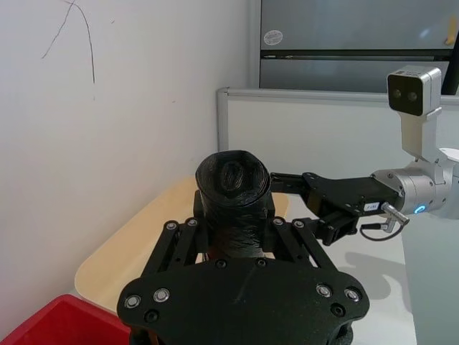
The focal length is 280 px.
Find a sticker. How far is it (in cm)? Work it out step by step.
Location: (273, 37)
Edge pixels: (264, 38), (282, 38)
Apparent size = 282 - 264 = 18 px
Real size ≈ 6.2 cm
Depth = focal length × real size / apparent size = 280 × 6.2 / 18 = 96.4 cm
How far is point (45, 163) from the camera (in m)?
0.39
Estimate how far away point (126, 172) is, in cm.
53.9
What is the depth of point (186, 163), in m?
0.74
